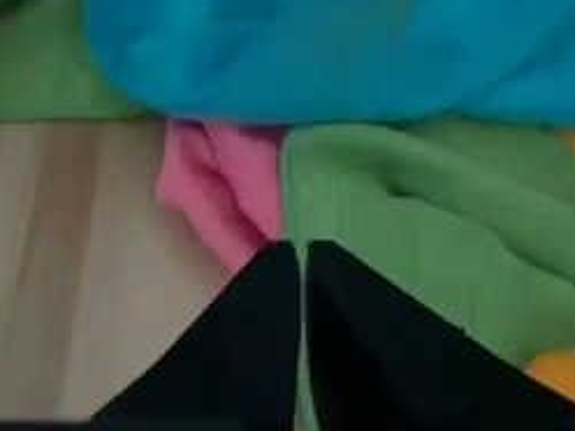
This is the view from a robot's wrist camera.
What's the z-distance of the surface at (450, 19) from the camera (centimeters)?

Looks like 42.1 cm.

From the camera, how far is the surface at (374, 304) (centimeters)?

I'd say 8.4 cm.

Which has the lower depth value, the surface at (490, 395) or the surface at (525, 59)?

That would be the surface at (490, 395).

